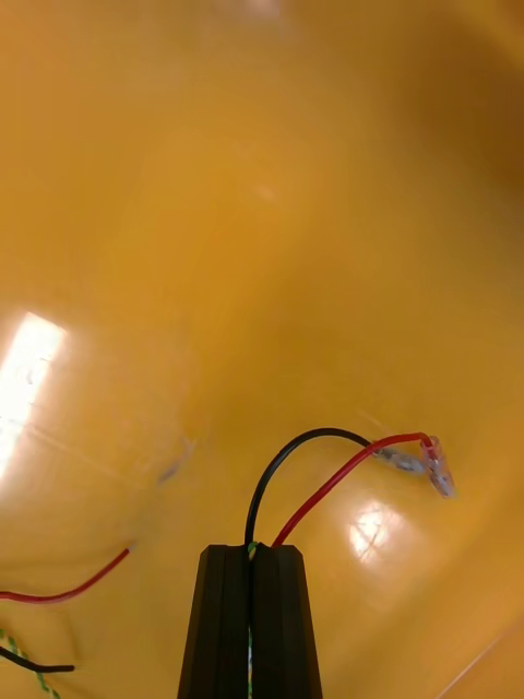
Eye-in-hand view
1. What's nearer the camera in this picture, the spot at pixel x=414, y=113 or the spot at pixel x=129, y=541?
spot at pixel x=414, y=113
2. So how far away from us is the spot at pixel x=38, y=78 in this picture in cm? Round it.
10
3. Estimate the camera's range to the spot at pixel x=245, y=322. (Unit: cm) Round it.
12
